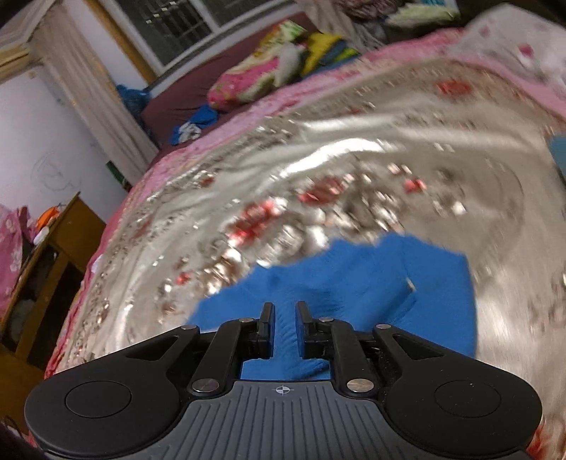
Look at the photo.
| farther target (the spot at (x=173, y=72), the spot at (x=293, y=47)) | The spot at (x=173, y=72) |
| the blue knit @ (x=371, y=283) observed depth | 25 centimeters |
